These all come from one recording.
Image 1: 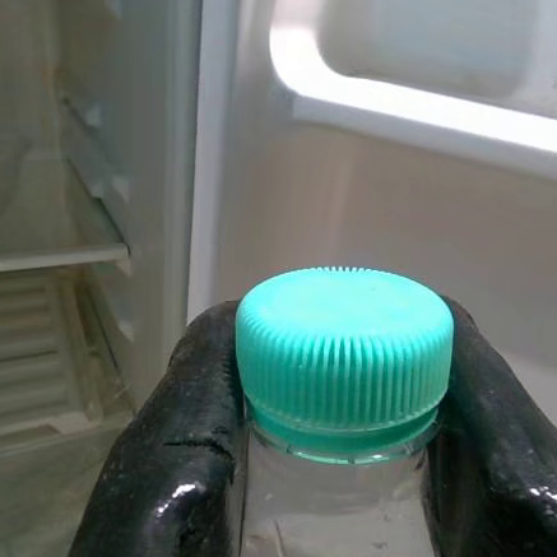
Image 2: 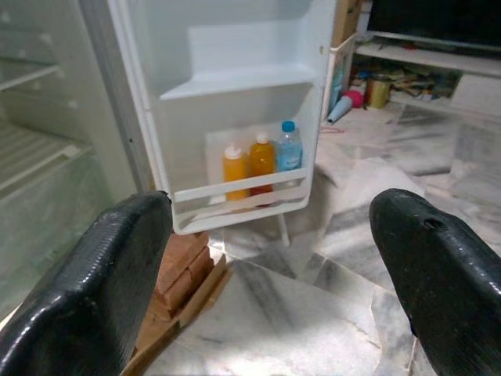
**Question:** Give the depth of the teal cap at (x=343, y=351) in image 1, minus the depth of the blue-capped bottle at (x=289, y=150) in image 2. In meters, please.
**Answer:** -0.671 m

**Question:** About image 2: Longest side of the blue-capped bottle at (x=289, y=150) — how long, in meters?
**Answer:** 0.118 m

